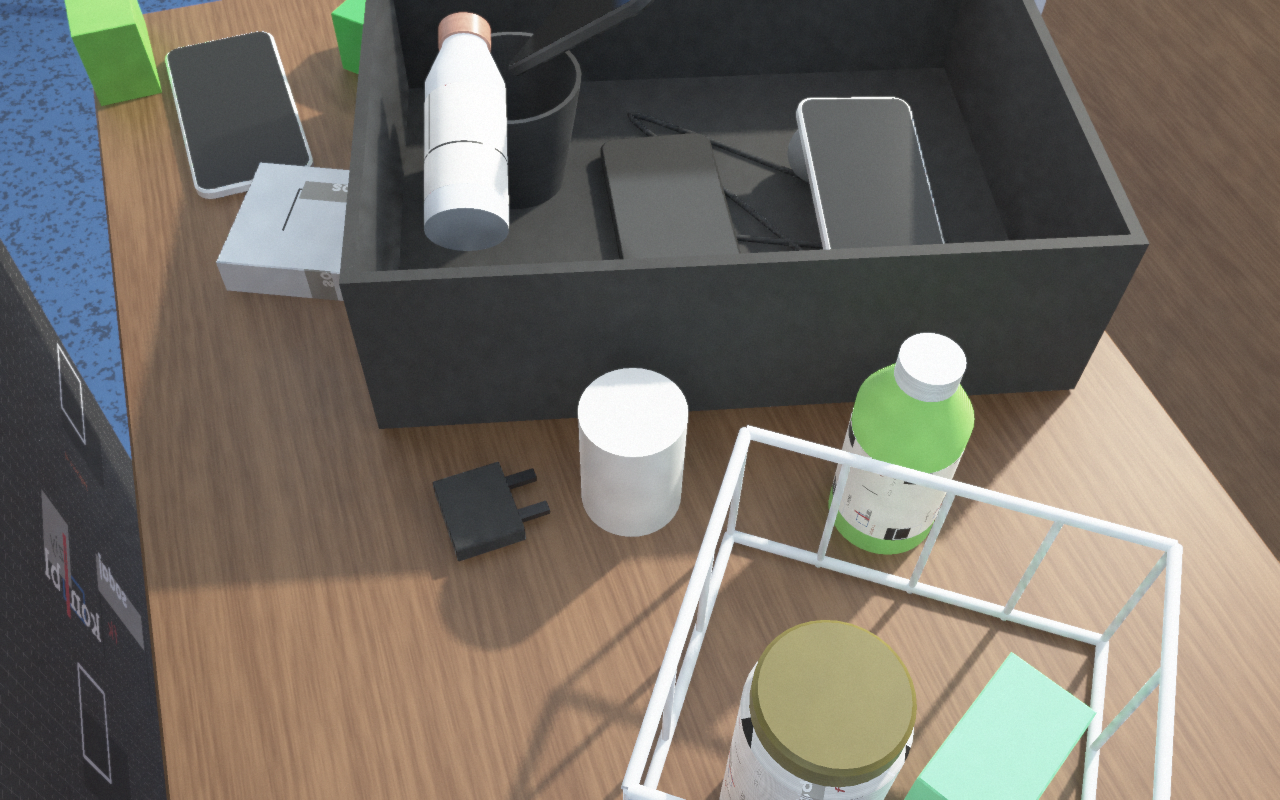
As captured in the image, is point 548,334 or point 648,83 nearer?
point 548,334

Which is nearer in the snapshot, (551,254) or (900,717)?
(900,717)

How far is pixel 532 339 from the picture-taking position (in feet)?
1.990

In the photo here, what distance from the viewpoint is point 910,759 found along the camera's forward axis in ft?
1.812

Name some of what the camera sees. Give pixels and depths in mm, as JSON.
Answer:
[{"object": "cylinder", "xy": [632, 450], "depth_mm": 563}, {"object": "bottle", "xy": [465, 140], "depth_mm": 630}]

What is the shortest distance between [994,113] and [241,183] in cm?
49.2

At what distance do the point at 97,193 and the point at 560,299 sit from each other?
1.491 metres

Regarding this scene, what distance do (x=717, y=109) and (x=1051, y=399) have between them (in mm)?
308

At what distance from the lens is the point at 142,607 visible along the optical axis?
1.162m

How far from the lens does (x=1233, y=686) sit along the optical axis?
577 millimetres

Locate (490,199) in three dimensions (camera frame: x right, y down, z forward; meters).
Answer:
(-0.079, -0.106, 0.623)

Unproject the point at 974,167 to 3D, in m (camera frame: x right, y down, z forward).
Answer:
(0.225, -0.157, 0.791)

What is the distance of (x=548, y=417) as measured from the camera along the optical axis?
662 millimetres

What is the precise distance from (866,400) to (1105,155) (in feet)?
0.668

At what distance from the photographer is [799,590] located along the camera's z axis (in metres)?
0.604

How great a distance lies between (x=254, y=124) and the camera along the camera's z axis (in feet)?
2.625

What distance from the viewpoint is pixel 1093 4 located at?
1134 millimetres

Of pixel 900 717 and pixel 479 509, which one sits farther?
pixel 479 509
